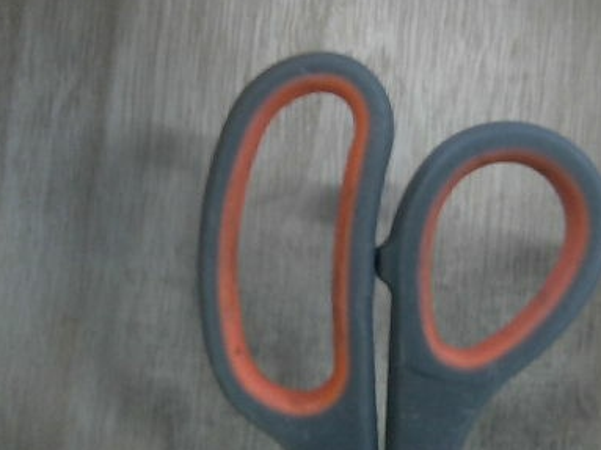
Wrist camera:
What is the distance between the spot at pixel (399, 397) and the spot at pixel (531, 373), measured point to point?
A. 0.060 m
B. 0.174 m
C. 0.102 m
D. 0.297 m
A
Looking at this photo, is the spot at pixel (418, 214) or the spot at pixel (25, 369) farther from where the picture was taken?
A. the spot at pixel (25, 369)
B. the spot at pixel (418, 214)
A
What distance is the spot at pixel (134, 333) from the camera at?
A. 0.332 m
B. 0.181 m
B
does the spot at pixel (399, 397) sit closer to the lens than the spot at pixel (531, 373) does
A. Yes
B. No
A
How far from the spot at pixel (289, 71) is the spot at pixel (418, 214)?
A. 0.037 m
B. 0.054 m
A
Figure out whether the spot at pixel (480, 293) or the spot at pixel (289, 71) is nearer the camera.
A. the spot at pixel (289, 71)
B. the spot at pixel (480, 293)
A
